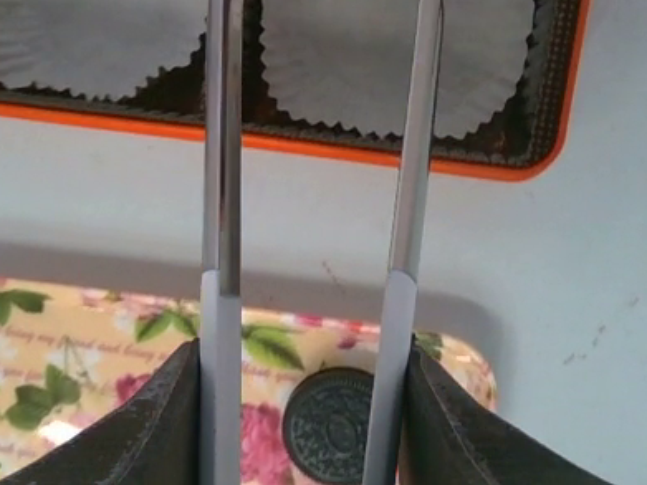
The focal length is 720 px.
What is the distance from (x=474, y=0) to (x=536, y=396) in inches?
5.77

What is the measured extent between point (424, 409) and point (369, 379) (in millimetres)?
165

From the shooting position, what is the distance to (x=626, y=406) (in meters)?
0.270

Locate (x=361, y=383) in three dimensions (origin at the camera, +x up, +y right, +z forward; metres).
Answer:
(-0.054, 0.014, 0.269)

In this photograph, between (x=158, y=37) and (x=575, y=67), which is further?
(x=158, y=37)

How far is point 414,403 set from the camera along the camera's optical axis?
112 millimetres

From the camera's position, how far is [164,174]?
0.917ft

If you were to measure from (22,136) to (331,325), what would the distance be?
0.474ft

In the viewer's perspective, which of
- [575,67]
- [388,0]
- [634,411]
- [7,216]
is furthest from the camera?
[7,216]

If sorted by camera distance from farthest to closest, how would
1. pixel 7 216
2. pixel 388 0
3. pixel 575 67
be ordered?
pixel 7 216 → pixel 388 0 → pixel 575 67

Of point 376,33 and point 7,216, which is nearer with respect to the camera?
point 376,33

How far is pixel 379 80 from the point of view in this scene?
256 mm

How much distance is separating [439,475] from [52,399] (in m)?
0.243

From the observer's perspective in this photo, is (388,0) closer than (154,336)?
Yes

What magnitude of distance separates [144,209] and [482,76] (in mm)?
137

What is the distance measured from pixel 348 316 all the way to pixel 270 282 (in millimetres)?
33

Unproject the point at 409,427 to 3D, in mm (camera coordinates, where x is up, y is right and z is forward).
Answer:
(-29, 14, 112)

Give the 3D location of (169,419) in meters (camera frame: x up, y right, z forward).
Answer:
(-0.025, -0.022, 0.099)

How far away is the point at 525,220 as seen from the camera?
10.45 inches

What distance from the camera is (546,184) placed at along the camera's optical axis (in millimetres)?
263

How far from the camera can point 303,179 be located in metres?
0.273

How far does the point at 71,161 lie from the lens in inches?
11.16

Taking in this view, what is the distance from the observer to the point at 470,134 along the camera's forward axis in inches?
9.89
